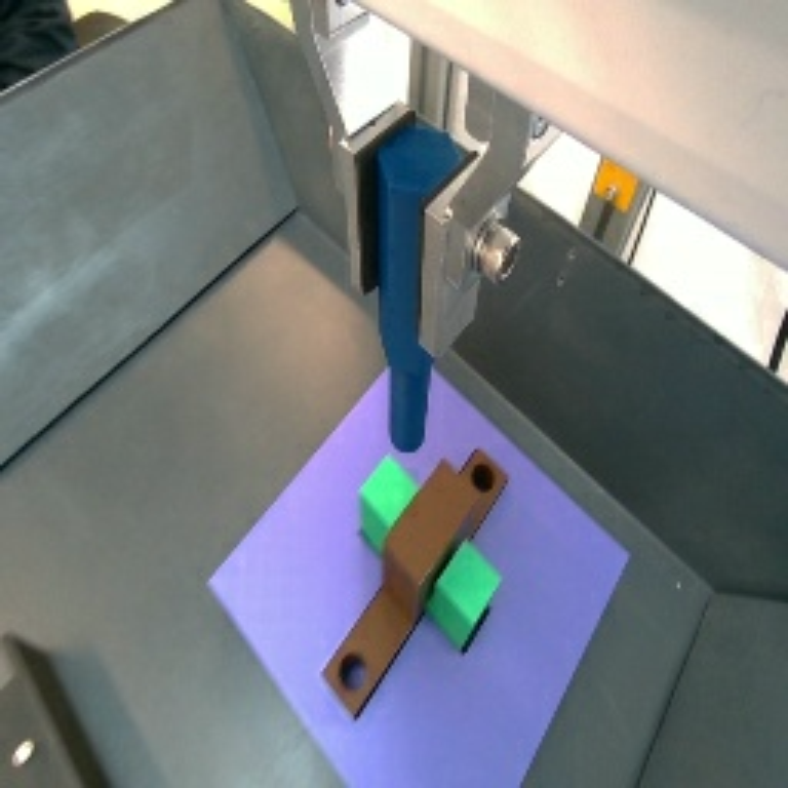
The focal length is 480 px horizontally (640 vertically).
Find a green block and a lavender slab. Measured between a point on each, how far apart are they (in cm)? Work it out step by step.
Green block: at (386, 500), depth ≈ 32.9 cm
Lavender slab: at (312, 555), depth ≈ 36.8 cm
Offset in the image plane ≈ 6.8 cm
Depth offset = 36.8 - 32.9 = 3.9 cm
Straight-line distance = √(offset in the image plane² + depth offset²) = √(6.8² + 3.9²) = 7.8 cm
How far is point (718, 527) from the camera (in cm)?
39.2
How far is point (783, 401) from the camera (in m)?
0.327
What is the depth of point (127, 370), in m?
0.502
